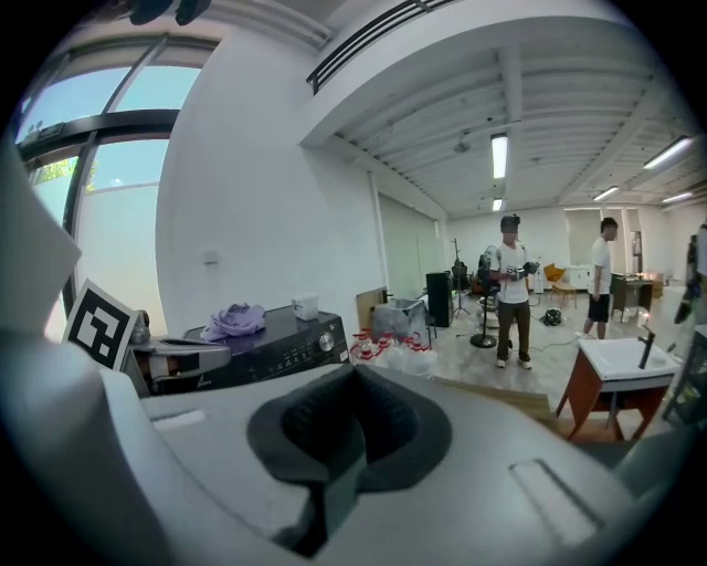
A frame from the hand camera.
what depth is the spot at pixel <400, 201> at
Roughly is fine.

around 10 ft

How far is the spot at pixel <314, 300> from where the picture was taken? Roughly is fine.

around 2 ft

How far off is the spot at pixel <461, 327> from whoever took this picture? Roughly is fine.

around 9 ft

Camera distance of the spot at pixel <281, 169>? Roughly is fine.

around 4 ft

Length of the straight line joining the spot at pixel <430, 212> and the spot at pixel <281, 169>? Roughly is fine.

around 12 ft

Please tell me the depth of the spot at pixel <430, 212> as seen from the camera. Roughly is fine.

around 13 ft

what is distance of the spot at pixel <340, 215> to the camera
Roughly is fine.

around 6 ft

